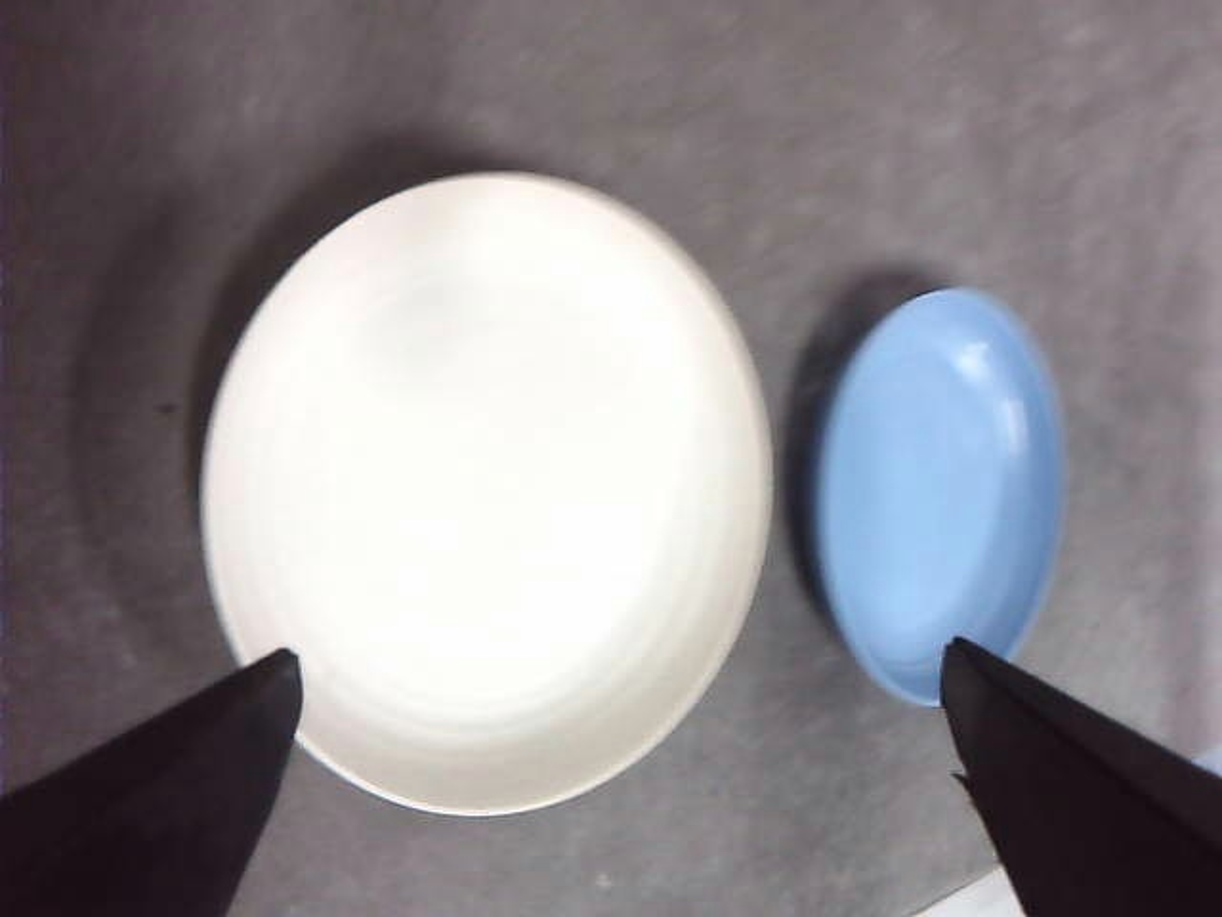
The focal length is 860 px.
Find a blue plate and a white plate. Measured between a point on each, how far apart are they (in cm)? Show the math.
Blue plate: at (940, 488), depth ≈ 44.2 cm
White plate: at (487, 488), depth ≈ 29.5 cm
Difference in the image plane ≈ 20.7 cm
Depth difference = 44.2 − 29.5 = 14.7 cm
Total distance = √(difference in the image plane² + depth difference²) = √(20.7² + 14.7²) = 25.4 cm
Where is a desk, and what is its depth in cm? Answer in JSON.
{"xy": [993, 134], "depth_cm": 47.9}
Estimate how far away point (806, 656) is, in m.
0.398
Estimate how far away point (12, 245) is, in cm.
21.4
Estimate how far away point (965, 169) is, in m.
0.462
